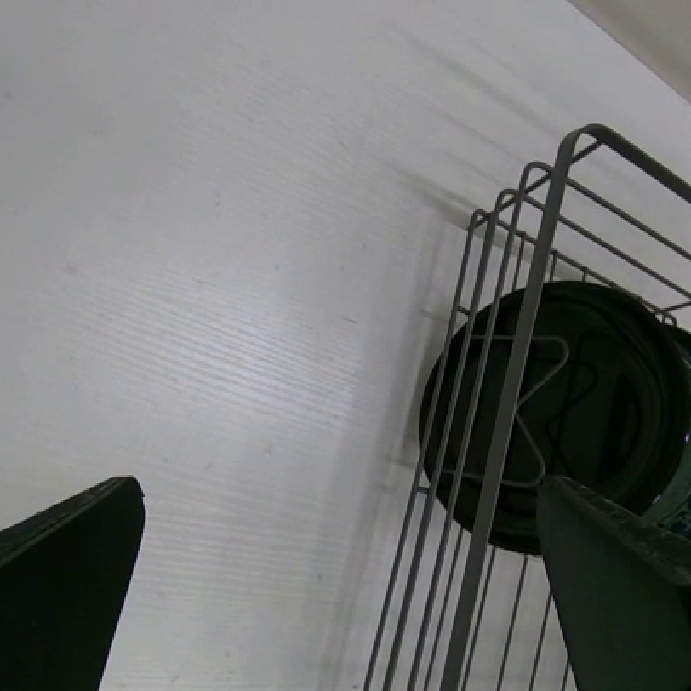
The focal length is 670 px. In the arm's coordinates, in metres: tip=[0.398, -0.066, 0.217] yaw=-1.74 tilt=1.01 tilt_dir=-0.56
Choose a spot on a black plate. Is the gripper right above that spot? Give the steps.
Black plate: at (606, 424)
Where the gripper would land: (133, 454)
Gap right in the image ~ 0.212 m
Gap up in the image ~ 0.013 m
Image right, in the arm's axes = (cos(yaw), sin(yaw)) = (cos(-1.74), sin(-1.74)) = (-0.168, -0.986)
Image up, in the arm's axes = (-sin(yaw), cos(yaw)) = (0.986, -0.168)
Move = gap right * image right + gap up * image up = 0.212 * (-0.168, -0.986) + 0.013 * (0.986, -0.168) = (-0.023, -0.211) m
Goal = tip + move = (0.398, -0.066) + (-0.023, -0.211) = (0.375, -0.277) m
Length of the move = sqrt((-0.023)**2 + (-0.211)**2) = 0.212 m
Lined up (within 0.02 m)? 0.212 >= 0.02, so no
